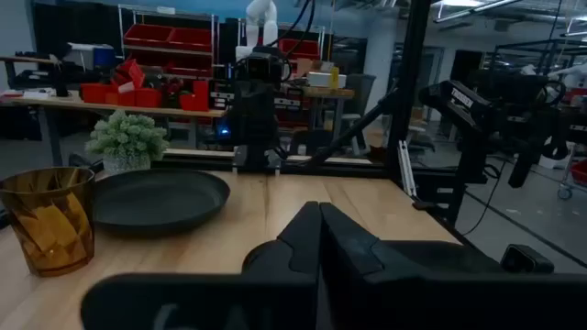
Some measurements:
Judging from the image, how far is the cup at 46,230 from the plate at 157,196 (cm)? Leave out the unit.
Answer:
25.1
Okay, the cup at 46,230 versus the plate at 157,196: which one's closer to the camera?
Answer:
cup
Would you say point 342,36 sits under 1000 centimeters away from the camera?
Answer:
yes
Distance, point 406,195 to point 487,115 (cm)? Leave out the unit.
Answer:
28.2
point 382,25 vs point 487,115, which is further away
Answer:
point 382,25
From this vantage point, how far off is point 406,195 (cm)? Leave out the unit.
Answer:
70.1
